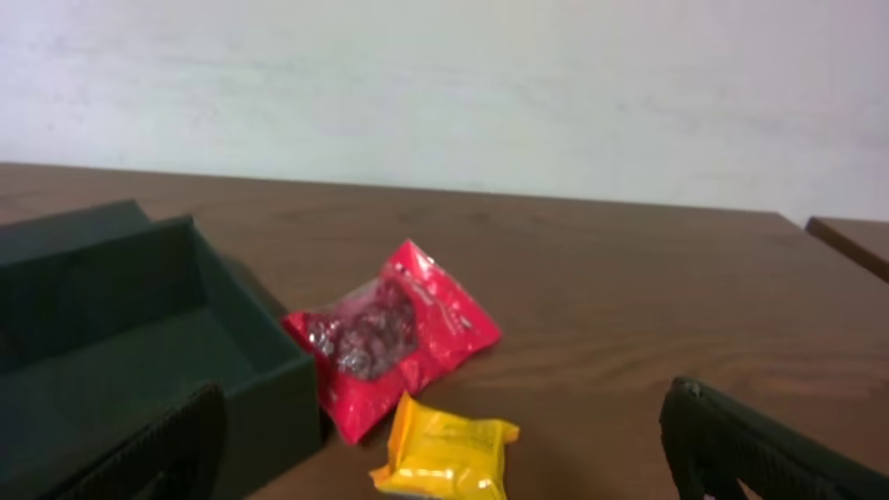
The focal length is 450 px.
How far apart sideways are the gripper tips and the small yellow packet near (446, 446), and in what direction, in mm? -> Right: 3 millimeters.
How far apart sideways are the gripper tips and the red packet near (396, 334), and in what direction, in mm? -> Left: 32 millimeters.
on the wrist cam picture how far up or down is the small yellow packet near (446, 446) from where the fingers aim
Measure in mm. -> Down: 133 millimeters.
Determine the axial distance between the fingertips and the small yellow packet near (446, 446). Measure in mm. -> 110 millimeters.
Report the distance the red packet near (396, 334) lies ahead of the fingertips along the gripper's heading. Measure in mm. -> 188 millimeters.
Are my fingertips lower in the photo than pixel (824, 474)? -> No.
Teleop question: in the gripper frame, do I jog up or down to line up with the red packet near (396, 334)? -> Down.
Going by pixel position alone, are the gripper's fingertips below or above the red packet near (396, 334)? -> Below.
